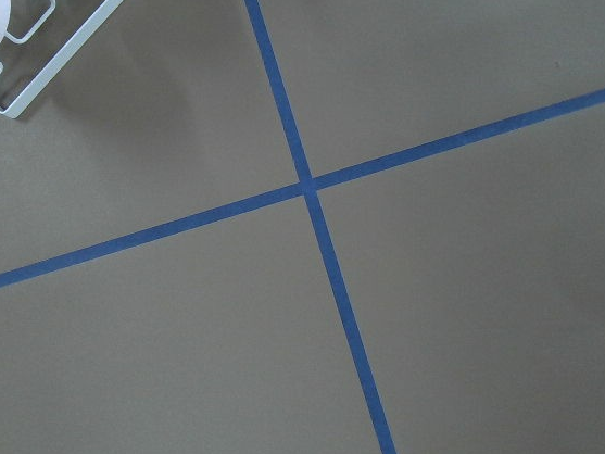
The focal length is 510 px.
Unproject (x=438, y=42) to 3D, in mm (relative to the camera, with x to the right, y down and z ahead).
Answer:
(103, -140, 380)

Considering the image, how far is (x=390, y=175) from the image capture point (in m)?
0.377

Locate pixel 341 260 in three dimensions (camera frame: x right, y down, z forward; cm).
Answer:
(2.9, 2.5, 37.5)

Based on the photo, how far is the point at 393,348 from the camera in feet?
1.212

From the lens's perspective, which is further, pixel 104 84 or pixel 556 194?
pixel 104 84

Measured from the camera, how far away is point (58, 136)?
395mm

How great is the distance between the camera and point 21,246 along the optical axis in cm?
39.2

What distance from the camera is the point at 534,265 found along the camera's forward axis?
1.201 ft

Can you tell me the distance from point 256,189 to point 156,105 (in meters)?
0.102

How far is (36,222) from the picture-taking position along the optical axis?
392mm

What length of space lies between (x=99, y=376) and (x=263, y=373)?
0.124 meters

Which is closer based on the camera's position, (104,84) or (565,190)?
(565,190)

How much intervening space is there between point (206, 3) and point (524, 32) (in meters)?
0.244

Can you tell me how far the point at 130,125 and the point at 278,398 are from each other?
0.235 metres

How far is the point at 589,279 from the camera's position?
36.3cm

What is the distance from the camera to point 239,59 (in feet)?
1.277

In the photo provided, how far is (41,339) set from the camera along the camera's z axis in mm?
386

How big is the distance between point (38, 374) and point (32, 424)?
37mm

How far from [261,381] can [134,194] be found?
0.560 feet

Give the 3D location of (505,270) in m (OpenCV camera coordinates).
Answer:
(0.148, 0.032, 0.367)

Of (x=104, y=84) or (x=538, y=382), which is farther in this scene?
(x=104, y=84)
